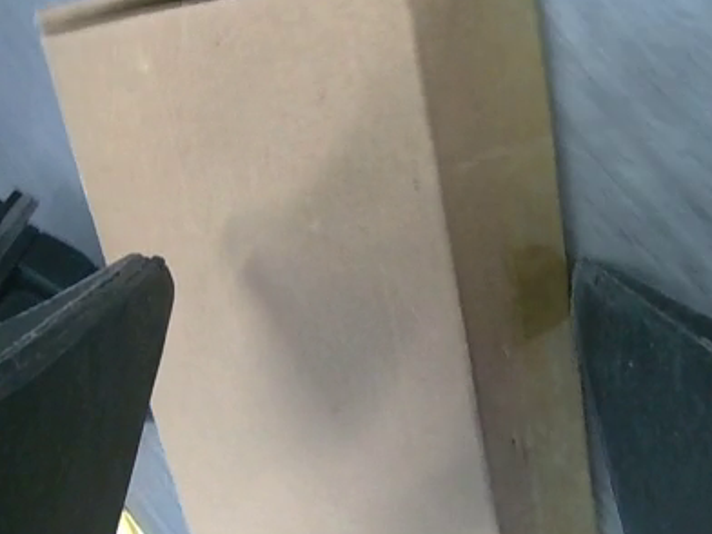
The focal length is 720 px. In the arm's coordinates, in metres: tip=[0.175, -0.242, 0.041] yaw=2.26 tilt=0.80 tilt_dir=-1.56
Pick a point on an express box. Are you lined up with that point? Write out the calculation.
Express box: at (313, 273)
Spot straight below the gripper: (370, 274)
Gap right in the picture ~ -0.009 m
Gap up in the picture ~ 0.000 m
Picture right, in the arm's axes = (cos(yaw), sin(yaw)) = (cos(2.26), sin(2.26)) = (-0.636, 0.772)
Picture up, in the arm's axes = (-sin(yaw), cos(yaw)) = (-0.772, -0.636)
Move = gap right * picture right + gap up * picture up = -0.009 * (-0.636, 0.772) + 0.000 * (-0.772, -0.636) = (0.006, -0.007) m
New position = tip + move = (0.175, -0.242) + (0.006, -0.007) = (0.181, -0.249) m
Distance to move = sqrt(0.006**2 + (-0.007)**2) = 0.009 m
Lined up (within 0.02 m)? 0.009 < 0.02, so yes
